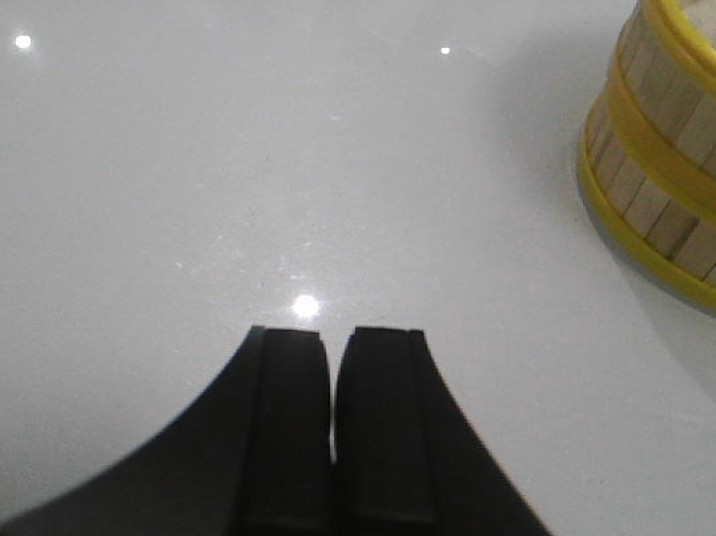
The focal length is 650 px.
[request] How far is the spot at pixel (341, 105) from me, looking through this camera? Measure in meters.
[reply] 0.458 m.
[request] Range to the spot at pixel (175, 222)? Measure in meters.
[reply] 0.391 m.
[request] Camera distance of the spot at pixel (688, 236)? Measure in meters.
[reply] 0.349 m.
[request] I'm checking: the spot at pixel (89, 57) further than 0.2 m from the camera? (Y/N)
[reply] Y.
[request] Need to know the nearer one: the spot at pixel (644, 511) or the spot at pixel (184, 153).
[reply] The spot at pixel (644, 511).
[request] I want to know how far the spot at pixel (274, 1) is from the spot at pixel (175, 222). Measure in meters.
[reply] 0.241 m.
[request] i need the depth for the spot at pixel (274, 1)
Measure in meters.
[reply] 0.529 m.
